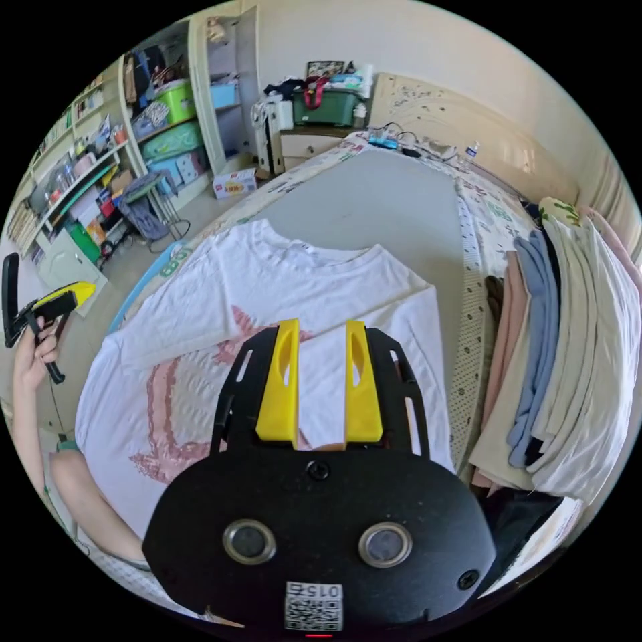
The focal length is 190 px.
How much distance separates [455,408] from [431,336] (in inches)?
5.88

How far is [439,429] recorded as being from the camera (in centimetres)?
25.8

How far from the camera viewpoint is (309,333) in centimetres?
34.4

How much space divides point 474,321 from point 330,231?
1.473ft

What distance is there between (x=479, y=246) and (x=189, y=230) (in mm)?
2479

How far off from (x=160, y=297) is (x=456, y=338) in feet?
2.359

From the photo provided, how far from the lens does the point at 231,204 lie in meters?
1.803

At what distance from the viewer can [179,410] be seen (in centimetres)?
26.8

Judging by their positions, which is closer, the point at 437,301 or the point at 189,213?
the point at 437,301

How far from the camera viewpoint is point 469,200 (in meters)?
0.758

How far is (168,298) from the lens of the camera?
37.9 cm

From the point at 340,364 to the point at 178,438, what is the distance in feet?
1.049

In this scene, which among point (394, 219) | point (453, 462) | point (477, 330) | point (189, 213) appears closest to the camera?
point (453, 462)

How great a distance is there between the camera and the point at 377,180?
708 millimetres

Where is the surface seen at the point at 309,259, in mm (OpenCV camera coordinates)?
(-32, -169, 432)

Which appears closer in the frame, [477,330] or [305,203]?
[477,330]

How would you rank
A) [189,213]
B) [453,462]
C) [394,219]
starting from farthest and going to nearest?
1. [189,213]
2. [394,219]
3. [453,462]

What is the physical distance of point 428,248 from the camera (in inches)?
18.95

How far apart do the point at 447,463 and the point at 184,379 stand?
49.7cm

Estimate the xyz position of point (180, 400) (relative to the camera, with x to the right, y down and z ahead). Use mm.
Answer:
(-260, 127, 276)

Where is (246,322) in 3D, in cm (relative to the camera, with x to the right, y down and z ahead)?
(-15.1, -1.8, 35.4)

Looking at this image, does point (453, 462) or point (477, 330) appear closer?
point (453, 462)

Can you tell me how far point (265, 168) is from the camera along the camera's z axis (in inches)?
75.11
